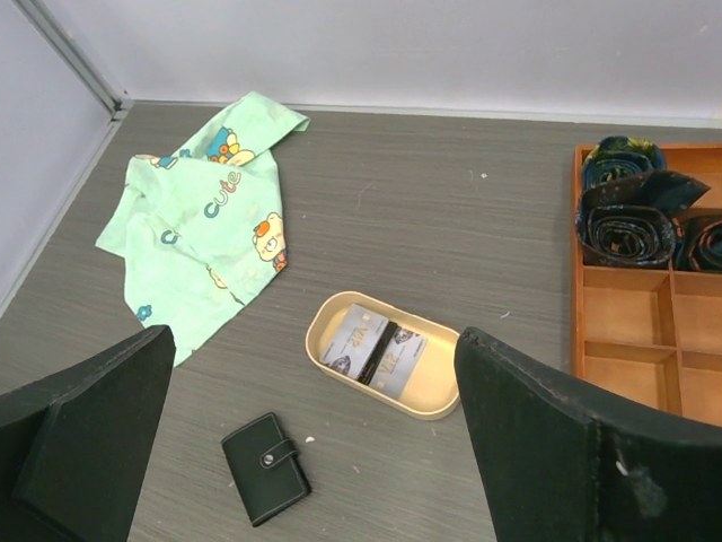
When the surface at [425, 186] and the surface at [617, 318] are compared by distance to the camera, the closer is the surface at [617, 318].
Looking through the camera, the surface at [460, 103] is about 0.752 m away.
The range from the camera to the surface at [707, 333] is 0.531 m.
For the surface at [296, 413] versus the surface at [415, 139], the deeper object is the surface at [415, 139].
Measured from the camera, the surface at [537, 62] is 0.656 m away.
